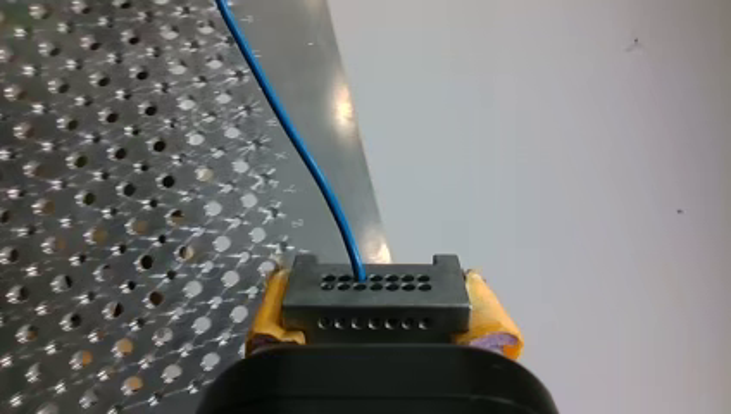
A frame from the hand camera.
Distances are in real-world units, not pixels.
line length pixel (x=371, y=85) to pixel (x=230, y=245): 13 cm
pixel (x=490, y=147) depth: 35 cm
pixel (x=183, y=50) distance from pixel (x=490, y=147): 20 cm
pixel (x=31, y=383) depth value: 26 cm
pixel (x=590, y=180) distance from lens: 37 cm
